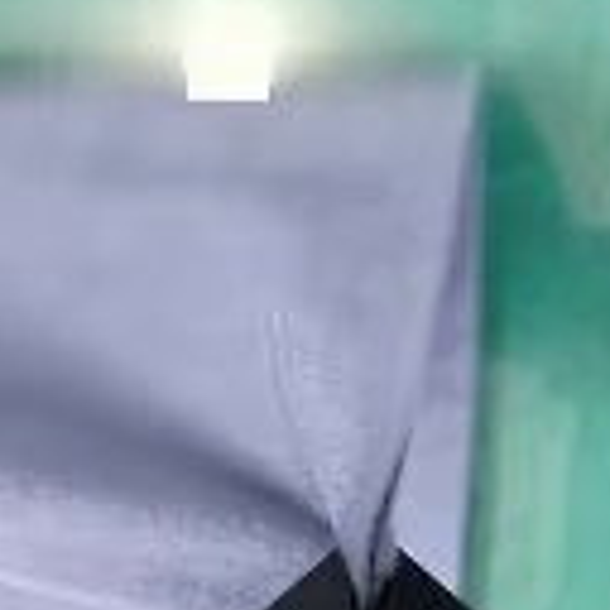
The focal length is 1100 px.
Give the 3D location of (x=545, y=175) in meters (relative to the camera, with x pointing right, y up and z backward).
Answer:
(0.049, 0.026, -0.226)

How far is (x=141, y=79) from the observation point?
0.25 m

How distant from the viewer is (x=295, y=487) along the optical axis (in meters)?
0.26

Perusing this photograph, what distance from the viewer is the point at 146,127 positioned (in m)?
0.25

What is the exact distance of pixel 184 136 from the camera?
0.805 feet

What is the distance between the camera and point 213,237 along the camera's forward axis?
0.815 feet

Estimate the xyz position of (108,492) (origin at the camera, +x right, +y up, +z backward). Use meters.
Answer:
(-0.049, -0.047, -0.271)

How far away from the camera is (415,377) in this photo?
24.3 centimetres

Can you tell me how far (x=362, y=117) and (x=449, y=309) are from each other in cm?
4.4

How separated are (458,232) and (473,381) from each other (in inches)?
1.29

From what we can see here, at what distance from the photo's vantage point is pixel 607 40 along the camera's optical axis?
0.716 ft

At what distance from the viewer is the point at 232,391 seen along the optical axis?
0.26 metres

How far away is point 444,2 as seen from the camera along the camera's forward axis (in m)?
0.23

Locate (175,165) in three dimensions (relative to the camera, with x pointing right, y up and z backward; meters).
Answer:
(-0.029, 0.031, -0.247)

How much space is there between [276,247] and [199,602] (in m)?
0.09

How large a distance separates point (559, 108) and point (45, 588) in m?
0.17

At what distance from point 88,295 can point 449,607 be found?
0.14 meters
